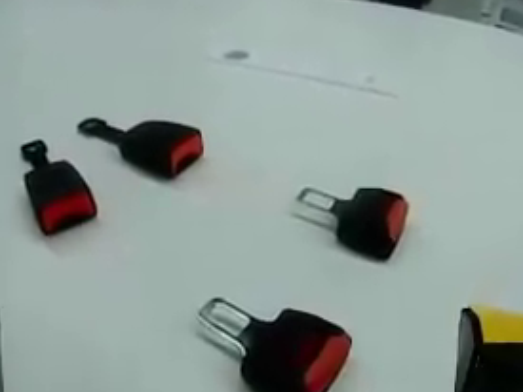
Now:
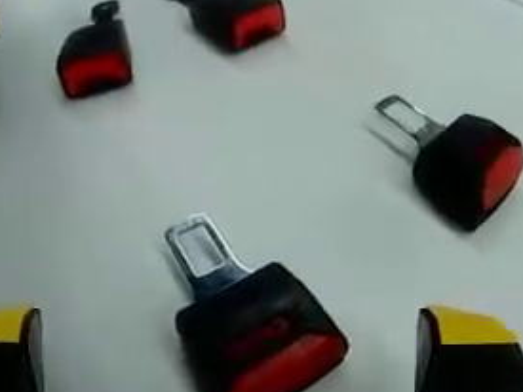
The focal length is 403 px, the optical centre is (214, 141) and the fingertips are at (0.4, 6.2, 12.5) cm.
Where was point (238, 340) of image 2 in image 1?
[298, 351]
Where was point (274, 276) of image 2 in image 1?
[293, 314]
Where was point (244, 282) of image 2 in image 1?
[277, 323]
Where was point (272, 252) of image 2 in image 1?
[271, 307]
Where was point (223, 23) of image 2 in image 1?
[160, 155]
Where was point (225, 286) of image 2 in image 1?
[269, 325]
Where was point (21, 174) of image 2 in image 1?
[36, 305]
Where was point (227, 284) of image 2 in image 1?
[268, 324]
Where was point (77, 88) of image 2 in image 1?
[53, 225]
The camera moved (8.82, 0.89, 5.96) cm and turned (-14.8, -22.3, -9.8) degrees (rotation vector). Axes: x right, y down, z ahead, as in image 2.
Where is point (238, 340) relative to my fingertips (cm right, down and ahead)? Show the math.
In image 1: (298, 351)
Lens distortion: noticeable, but triangulation still works here
Without the rotation = (298, 351) rotated by (14.8, 22.3, 9.8) degrees = (433, 277)
Parallax in x = 433 − 238 = 195 px
Pixels from centre = 433 − 214 = 219 px
Depth = (focal length × move right − pixels from centre × move ahead) ÷ parallax = (403 × 8.82 − 219 × 5.96) ÷ 195 = (3554.46 − 1305.24) ÷ 195 = 2249.22 ÷ 195 = 11.5 cm
Right of the camera ≈ 0.7 cm
Down from the camera ≈ 6.3 cm
Offset = (right, down, depth) − fingertips = (0.7, 6.3, 11.5) − (0.4, 6.2, 12.5) = (0.3, 0.1, -1.0) cm
Between the fingers? yes
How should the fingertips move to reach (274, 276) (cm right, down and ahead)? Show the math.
In image 1: (293, 314)
Lens distortion: noticeable, but triangulation still works here
Without the rotation = (293, 314) rotated by (14.8, 22.3, 9.8) degrees = (438, 242)
Parallax in x = 438 − 274 = 164 px
Pixels from centre = 438 − 214 = 224 px
Depth = (focal length × move right − pixels from centre × move ahead) ÷ parallax = (403 × 8.82 − 224 × 5.96) ÷ 164 = (3554.46 − 1335.04) ÷ 164 = 2219.42 ÷ 164 = 13.5 cm
Right of the camera ≈ 2.1 cm
Down from the camera ≈ 4.8 cm
Offset = (right, down, depth) − fingertips = (2.1, 4.8, 13.5) − (0.4, 6.2, 12.5) = (1.7, -1.4, 1.0) cm
Between the fingers? maybe
